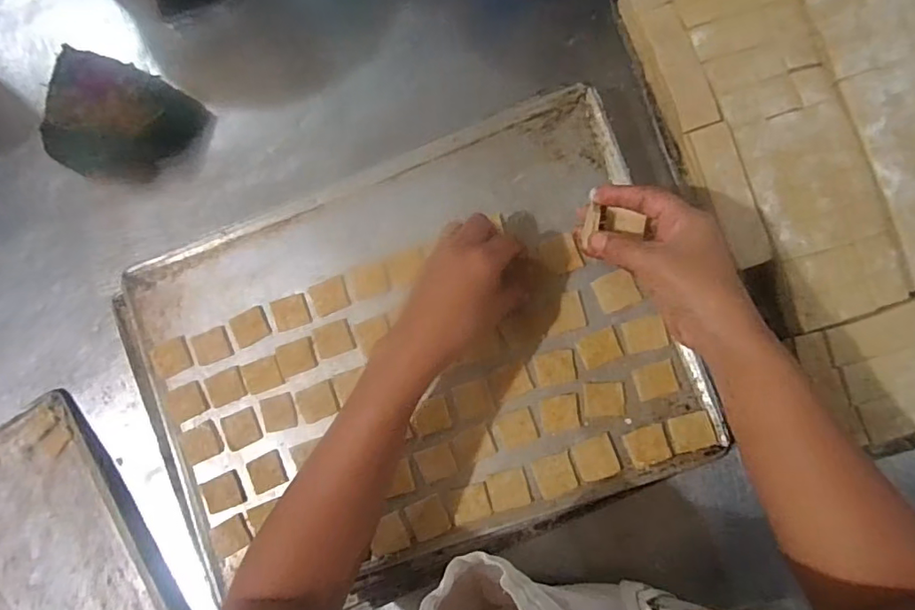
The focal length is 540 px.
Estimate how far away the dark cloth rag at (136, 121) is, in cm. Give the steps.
Endpoints: (47, 89), (204, 138)
True span ~ 16.1 cm
Apparent span = sqrt((204 - 47)**2 + (138 - 89)**2) = 164 px
Distance = focal length * true span / apparent span = 540 * 16.1 / 164 = 53.0 cm
